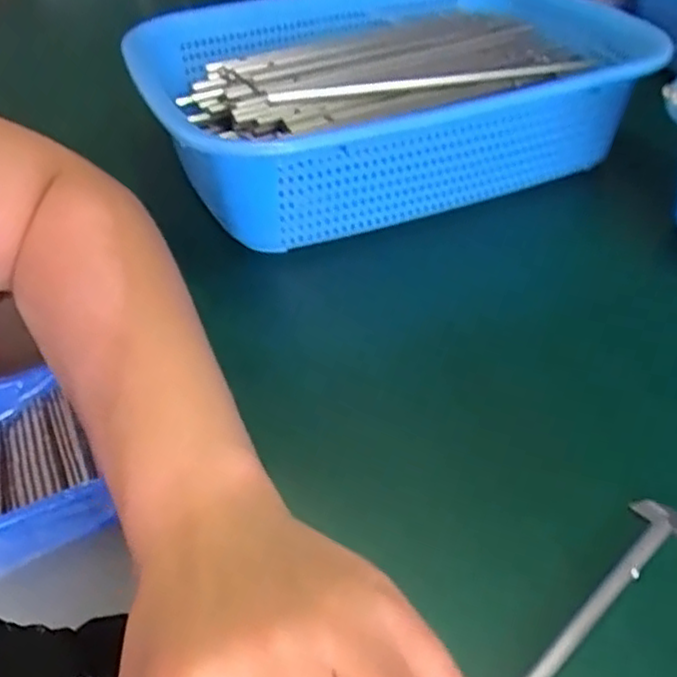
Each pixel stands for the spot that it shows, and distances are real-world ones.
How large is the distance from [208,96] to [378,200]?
0.142 metres

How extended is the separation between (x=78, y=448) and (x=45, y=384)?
0.130 meters

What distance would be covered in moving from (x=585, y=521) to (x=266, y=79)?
0.334 metres

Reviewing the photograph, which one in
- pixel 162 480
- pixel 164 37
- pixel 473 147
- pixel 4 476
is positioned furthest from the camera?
pixel 4 476

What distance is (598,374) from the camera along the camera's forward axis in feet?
1.332

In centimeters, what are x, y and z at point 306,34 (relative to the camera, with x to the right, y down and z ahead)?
(-2.0, -19.2, 44.7)

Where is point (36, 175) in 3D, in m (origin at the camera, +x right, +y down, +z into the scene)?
(-0.126, -0.068, 0.294)

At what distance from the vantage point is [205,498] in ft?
0.738

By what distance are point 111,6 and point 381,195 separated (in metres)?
0.598

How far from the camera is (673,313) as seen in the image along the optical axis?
0.370 m

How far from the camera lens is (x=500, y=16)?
1.502ft

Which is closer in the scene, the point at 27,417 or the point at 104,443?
the point at 104,443

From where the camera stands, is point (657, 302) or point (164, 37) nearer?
point (657, 302)

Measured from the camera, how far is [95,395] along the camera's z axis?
251 mm

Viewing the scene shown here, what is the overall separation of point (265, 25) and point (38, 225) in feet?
0.725

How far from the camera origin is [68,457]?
1063mm

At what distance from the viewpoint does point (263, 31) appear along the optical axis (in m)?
0.435

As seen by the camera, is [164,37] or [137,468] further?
[164,37]

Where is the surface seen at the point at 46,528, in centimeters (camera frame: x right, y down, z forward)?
(-40.6, 26.4, 98.6)

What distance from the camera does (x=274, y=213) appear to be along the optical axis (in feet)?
1.152

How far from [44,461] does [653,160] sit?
3.152 ft

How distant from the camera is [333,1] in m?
0.465

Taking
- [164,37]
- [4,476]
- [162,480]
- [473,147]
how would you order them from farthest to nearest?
[4,476] → [164,37] → [473,147] → [162,480]
